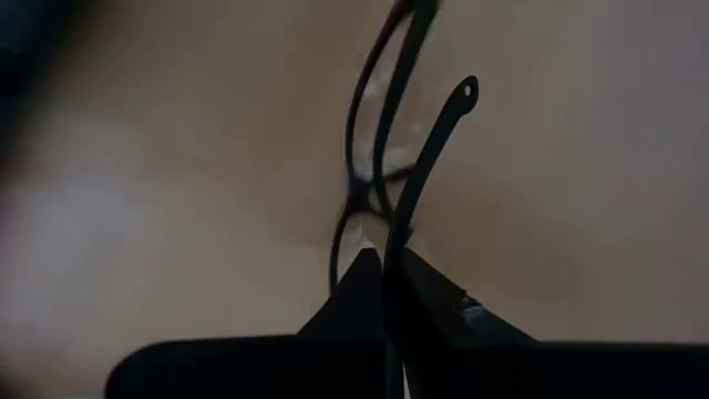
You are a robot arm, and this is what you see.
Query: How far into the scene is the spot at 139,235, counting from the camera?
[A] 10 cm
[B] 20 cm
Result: [B]
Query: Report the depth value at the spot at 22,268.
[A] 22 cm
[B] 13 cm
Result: [A]
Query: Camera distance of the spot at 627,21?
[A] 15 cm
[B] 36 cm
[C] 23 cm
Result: [A]
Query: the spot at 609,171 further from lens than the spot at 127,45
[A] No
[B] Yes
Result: [A]
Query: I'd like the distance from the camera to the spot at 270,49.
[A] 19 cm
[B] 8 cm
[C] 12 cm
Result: [A]
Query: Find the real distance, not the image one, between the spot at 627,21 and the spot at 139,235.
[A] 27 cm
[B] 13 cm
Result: [A]
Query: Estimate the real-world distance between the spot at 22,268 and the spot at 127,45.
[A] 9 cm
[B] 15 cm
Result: [B]
